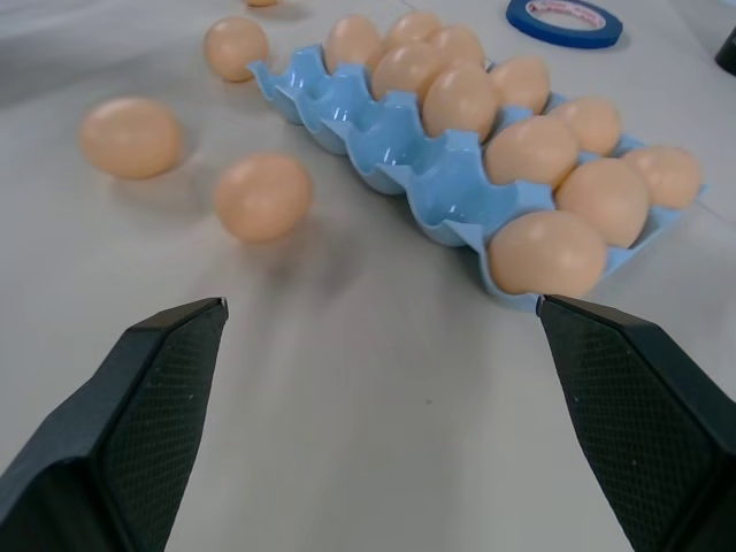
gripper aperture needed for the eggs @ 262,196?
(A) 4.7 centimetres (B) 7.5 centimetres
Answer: (A) 4.7 centimetres
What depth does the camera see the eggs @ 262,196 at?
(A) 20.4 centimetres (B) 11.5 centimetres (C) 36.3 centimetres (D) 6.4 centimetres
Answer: (A) 20.4 centimetres
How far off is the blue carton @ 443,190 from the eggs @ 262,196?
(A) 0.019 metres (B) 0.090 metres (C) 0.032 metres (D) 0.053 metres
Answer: (B) 0.090 metres
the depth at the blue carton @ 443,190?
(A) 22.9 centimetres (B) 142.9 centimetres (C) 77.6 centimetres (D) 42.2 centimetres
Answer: (A) 22.9 centimetres
